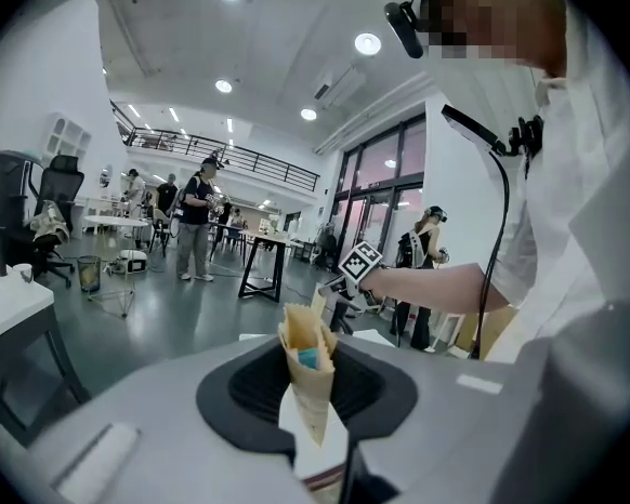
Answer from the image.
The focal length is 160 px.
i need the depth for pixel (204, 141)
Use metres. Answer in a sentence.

Seen from the camera, pixel (204, 141) lies at a depth of 5.08 m.

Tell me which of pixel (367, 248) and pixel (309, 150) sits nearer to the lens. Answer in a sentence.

Of pixel (309, 150) and pixel (367, 248), the one nearer the lens is pixel (367, 248).

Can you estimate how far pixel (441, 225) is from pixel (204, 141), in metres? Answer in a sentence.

Measured in 3D, the distance from pixel (204, 141) to pixel (441, 225) is 8.19 m.

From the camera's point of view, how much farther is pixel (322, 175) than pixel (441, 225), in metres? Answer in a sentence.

Taking pixel (441, 225) as the reference, pixel (322, 175) is farther away by 4.24 m.

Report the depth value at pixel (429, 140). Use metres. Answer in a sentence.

Pixel (429, 140) is at a depth of 2.50 m.

